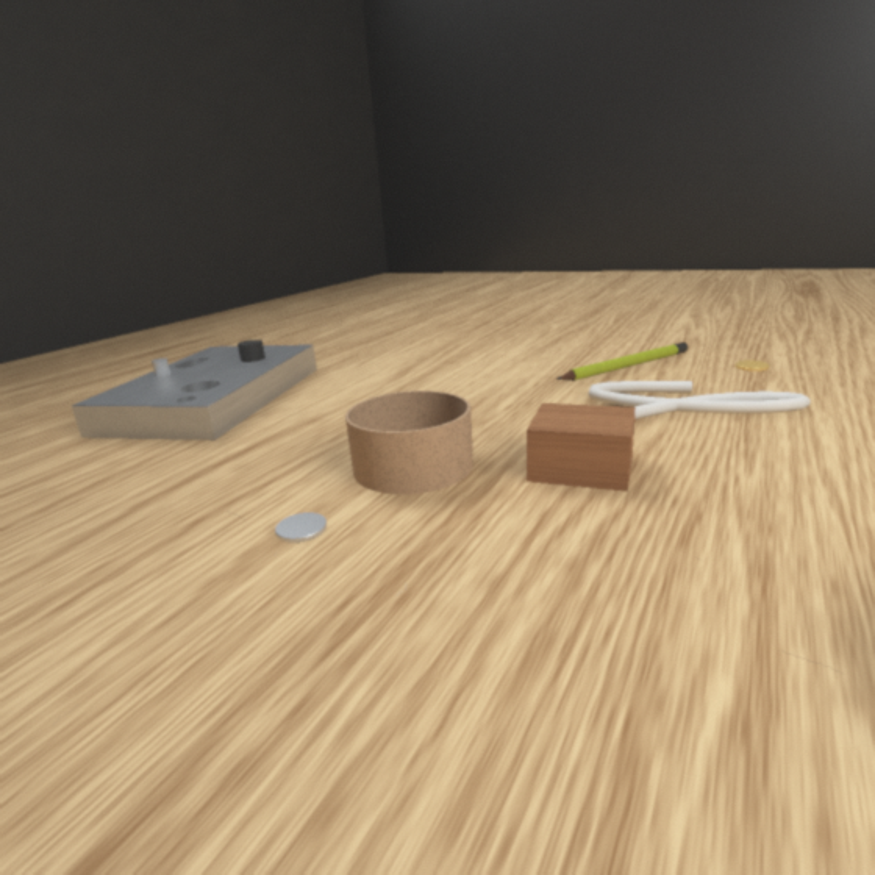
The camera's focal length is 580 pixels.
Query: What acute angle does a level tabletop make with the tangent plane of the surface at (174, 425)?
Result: 90°
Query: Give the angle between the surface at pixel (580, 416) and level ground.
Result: 0°
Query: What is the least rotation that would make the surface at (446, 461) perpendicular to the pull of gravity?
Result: 90°
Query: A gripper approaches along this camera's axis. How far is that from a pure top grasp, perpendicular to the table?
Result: 68°
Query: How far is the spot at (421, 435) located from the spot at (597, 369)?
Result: 7 in
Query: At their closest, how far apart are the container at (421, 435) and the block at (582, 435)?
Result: 1 in
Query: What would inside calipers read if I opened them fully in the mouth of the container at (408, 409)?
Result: 2 in
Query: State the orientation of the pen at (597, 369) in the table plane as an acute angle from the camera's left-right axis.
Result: 30°
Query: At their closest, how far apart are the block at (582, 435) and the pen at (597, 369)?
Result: 4 in
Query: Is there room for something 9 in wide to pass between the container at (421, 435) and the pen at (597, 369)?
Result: no
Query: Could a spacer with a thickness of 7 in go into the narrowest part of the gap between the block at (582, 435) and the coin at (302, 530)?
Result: no
